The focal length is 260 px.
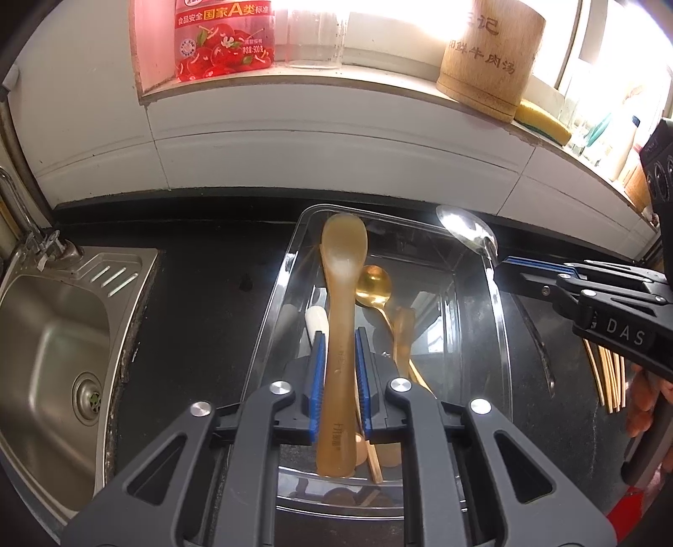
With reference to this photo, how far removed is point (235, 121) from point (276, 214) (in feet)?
0.400

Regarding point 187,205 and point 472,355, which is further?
point 187,205

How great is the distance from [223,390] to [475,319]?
0.250m

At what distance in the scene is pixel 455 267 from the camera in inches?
11.13

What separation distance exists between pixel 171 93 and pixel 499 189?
1.309 ft

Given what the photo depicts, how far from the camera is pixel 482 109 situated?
184mm

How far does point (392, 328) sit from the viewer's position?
237mm

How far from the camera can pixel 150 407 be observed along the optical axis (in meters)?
0.164

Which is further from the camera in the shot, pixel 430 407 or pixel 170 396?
pixel 170 396

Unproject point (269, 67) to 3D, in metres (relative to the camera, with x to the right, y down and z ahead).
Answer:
(-0.069, -0.210, 0.196)

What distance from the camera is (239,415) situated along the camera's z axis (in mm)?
67

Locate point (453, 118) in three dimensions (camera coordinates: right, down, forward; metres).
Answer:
(0.117, -0.155, 0.209)

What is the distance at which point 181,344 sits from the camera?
20.5cm

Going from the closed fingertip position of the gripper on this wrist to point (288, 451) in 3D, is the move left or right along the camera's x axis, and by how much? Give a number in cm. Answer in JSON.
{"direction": "left", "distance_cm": 3.8}

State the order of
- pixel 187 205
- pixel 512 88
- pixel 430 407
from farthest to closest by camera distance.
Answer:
pixel 187 205 > pixel 512 88 > pixel 430 407

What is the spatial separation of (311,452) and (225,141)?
303 millimetres

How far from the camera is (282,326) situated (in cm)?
20.1

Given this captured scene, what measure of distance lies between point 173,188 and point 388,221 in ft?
0.890

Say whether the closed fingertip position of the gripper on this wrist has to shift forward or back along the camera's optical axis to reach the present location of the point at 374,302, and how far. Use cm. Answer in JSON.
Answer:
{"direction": "forward", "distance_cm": 10.9}

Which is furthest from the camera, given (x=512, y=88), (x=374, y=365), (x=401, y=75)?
(x=401, y=75)

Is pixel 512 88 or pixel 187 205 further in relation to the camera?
pixel 187 205

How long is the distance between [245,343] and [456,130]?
29.6cm

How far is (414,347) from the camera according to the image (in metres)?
0.229

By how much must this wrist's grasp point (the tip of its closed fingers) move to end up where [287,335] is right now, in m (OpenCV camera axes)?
(-0.042, 0.019, 0.083)

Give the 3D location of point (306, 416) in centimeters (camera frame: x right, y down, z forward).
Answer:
(-1.0, 4.4, 7.0)

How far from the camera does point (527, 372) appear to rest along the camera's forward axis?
22.0cm

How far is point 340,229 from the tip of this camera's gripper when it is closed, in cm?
5.9
